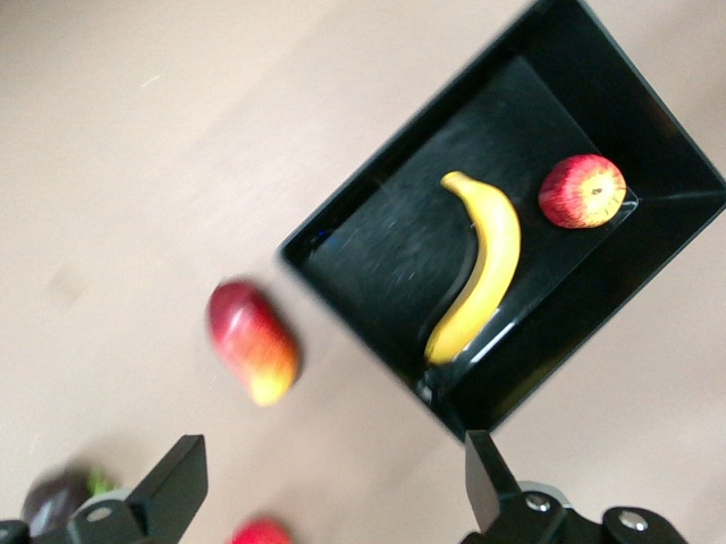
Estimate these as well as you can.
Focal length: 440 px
the apple left-right offset from the jaws = Right: 0.206 metres.
finger-to-box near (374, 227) gap = 0.306 metres.
the banana distance from fingertips = 0.278 metres.
the apple forward distance from tips along the tool axis = 0.245 metres.
